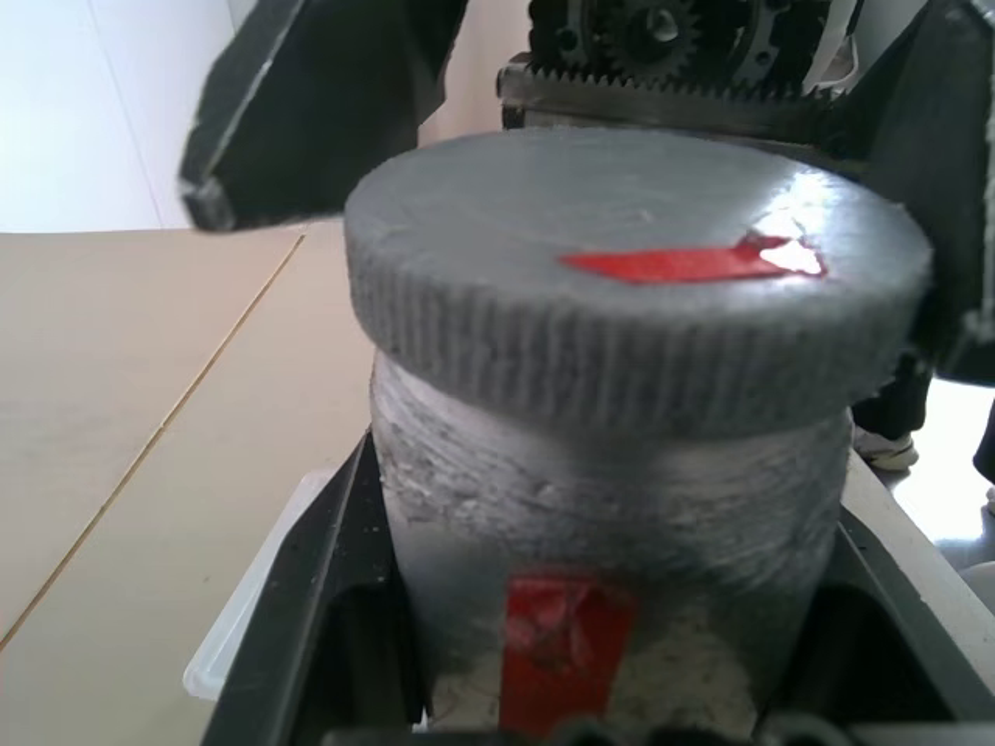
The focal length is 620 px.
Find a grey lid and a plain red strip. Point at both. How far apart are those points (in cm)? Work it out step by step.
Grey lid: at (779, 372), depth ≈ 5.0 cm
Plain red strip: at (565, 683), depth ≈ 5.7 cm
Offset in the image plane ≈ 3.4 cm
Depth offset = 5.7 − 5.0 = 0.7 cm
Distance = √(offset in the image plane² + depth offset²) = √(3.4² + 0.7²) = 3.5 cm
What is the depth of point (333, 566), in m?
0.06
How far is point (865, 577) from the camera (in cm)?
6.1
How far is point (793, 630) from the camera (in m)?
0.06
